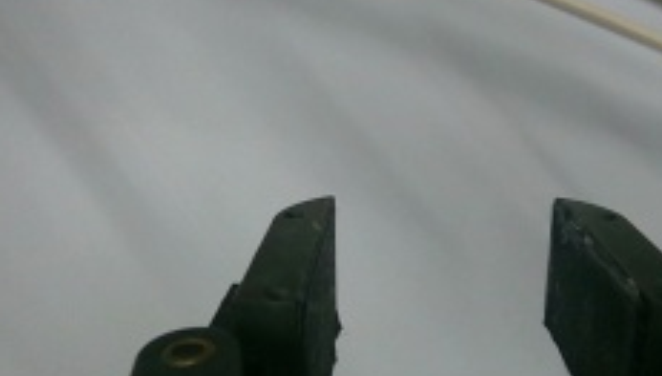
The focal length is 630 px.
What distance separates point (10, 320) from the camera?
0.245 meters

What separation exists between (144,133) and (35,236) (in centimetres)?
5.7

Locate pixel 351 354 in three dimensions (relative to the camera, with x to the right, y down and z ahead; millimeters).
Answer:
(8, 61, 226)

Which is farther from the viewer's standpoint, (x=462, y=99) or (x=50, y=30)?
(x=50, y=30)

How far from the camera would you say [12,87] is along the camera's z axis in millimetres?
260

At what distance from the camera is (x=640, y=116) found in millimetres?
227

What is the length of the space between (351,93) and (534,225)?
3.38 inches

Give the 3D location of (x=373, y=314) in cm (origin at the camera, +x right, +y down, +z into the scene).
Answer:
(1.6, 4.6, 22.7)

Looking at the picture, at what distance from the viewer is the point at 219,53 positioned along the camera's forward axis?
0.828ft

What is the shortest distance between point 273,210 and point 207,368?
0.557 ft

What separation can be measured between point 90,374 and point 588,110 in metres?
0.212

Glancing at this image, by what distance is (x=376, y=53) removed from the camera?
24.4 cm

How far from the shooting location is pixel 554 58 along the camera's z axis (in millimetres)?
235

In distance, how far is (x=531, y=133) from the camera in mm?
231

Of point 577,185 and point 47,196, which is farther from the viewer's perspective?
point 47,196

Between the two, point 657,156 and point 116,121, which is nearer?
point 657,156

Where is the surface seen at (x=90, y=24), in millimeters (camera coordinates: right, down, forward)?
(-95, -65, 261)

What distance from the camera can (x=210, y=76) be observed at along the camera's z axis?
25.1cm

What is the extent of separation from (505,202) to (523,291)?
0.033 metres

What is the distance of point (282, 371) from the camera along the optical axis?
0.252 feet

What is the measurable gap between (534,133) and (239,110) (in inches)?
4.48
